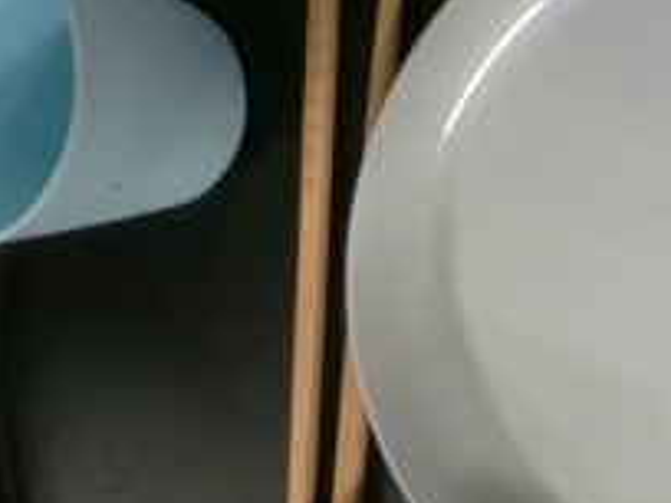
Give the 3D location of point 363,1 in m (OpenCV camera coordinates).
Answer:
(0.007, -0.064, 0.287)

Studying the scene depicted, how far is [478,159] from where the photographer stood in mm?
271

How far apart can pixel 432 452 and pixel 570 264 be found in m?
0.058

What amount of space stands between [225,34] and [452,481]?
0.139 meters

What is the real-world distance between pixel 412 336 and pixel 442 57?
0.069 meters

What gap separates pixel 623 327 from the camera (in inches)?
10.07

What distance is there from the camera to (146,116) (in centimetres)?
25.1

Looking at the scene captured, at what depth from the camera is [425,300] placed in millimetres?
274

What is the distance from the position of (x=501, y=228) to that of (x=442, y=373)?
0.129 feet

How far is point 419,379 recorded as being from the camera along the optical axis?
27.2cm

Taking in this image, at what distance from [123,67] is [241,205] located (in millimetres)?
76

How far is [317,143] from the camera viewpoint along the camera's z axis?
0.289 meters

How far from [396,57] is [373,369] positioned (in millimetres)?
80

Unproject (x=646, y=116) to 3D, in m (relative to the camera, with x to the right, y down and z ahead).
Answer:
(0.071, -0.030, 0.252)

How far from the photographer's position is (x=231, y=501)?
1.024 feet

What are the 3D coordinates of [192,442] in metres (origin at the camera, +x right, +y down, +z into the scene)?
(-0.043, 0.058, 0.318)

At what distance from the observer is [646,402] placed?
9.98 inches

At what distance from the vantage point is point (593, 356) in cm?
25.9
